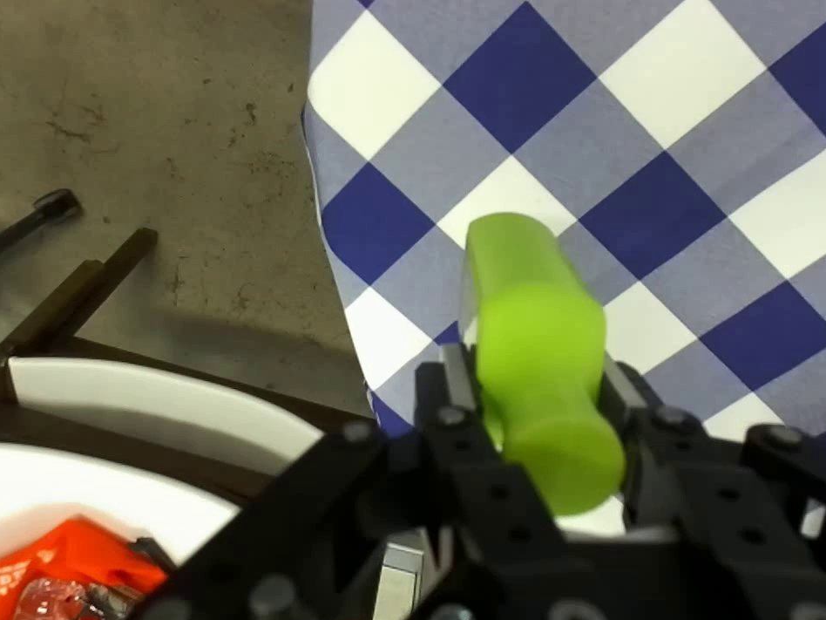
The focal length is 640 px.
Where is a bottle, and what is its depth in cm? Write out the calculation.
Pixel: (540, 337)
Edge pixels: (475, 377), (605, 348)
Size in pixels = sqrt((605 - 475)**2 + (377 - 348)**2) = 133 px
Actual size ~ 3.1 cm
Distance = focal length * actual size / size in pixels = 640 * 3.1 / 133 = 14.9 cm
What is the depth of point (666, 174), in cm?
26.2
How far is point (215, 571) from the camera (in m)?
0.087
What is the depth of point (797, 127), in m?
0.248
